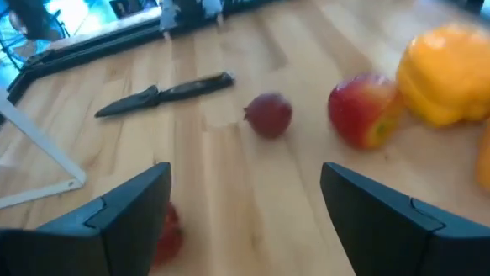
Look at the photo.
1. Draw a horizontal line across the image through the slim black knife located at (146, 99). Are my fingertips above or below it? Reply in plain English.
The fingertips appear below the slim black knife located at (146, 99) in the image.
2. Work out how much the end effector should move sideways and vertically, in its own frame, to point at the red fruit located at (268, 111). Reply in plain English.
To center the red fruit located at (268, 111) on the tool axis, the gripper moves 3.0 cm to the right and 2.1 cm down.
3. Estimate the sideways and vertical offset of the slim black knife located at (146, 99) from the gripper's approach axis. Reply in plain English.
Go 12.3 cm to the left and 3.9 cm down.
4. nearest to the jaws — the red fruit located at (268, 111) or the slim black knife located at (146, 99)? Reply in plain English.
Nearer: the red fruit
